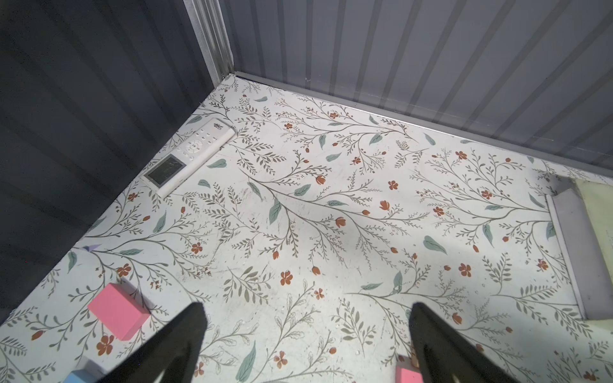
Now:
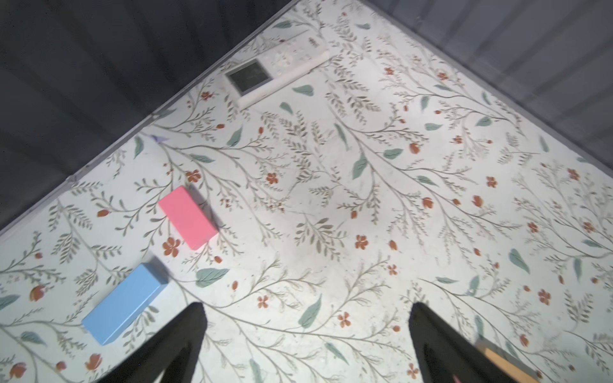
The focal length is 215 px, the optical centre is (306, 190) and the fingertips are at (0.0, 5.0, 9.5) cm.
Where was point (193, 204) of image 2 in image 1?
[122, 297]
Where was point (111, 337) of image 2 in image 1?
out of view
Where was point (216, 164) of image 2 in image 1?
[144, 252]
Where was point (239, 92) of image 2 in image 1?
[157, 185]
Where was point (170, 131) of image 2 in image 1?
[101, 238]
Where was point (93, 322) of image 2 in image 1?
out of view
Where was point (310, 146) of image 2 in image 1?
[228, 208]
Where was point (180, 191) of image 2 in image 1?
[109, 289]
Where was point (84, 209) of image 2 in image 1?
[19, 337]
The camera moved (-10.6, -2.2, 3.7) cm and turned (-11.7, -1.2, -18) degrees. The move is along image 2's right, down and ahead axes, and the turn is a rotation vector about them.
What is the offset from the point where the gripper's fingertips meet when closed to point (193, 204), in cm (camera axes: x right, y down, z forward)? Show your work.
Match in image 1: (122, 297)
Lens distortion: small
Corrected for the turn = (122, 297) rotated by (11.7, 1.2, 18) degrees = (123, 191)
Parallax in x = 123 - 193 = -70 px
Pixels from centre = 123 - 306 = -183 px
Depth = (focal length * move right - pixels from centre * move ahead) / parallax = (215 * (-10.6) - (-183) * 3.7) / (-70) = (-2279 - (-677.1)) / (-70) = -1601.9 / (-70) = 22.9 cm
Right of the camera = (x - centre x) * depth / focal length = (193 - 306) * 22.9 / 215 = -12.0 cm
Down from the camera = (y - centre y) * depth / focal length = (204 - 190) * 22.9 / 215 = 1.5 cm
Offset = (right, down, depth) - fingertips = (-12.0, 1.5, 22.9) - (0.0, 5.0, 9.5) = (-12.0, -3.5, 13.4) cm
If I closed now, would that point be between the fingertips? no
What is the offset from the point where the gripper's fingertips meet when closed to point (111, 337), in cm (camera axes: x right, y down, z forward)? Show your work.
Match in image 1: out of view, so can't triangulate
Estimated depth ~ 18.6 cm
Right of the camera ~ -16.9 cm
Down from the camera ~ 11.9 cm
Offset = (right, down, depth) - fingertips = (-16.9, 11.9, 18.6) - (0.0, 5.0, 9.5) = (-16.9, 6.9, 9.1) cm
If I closed now, would that point be between the fingertips? no
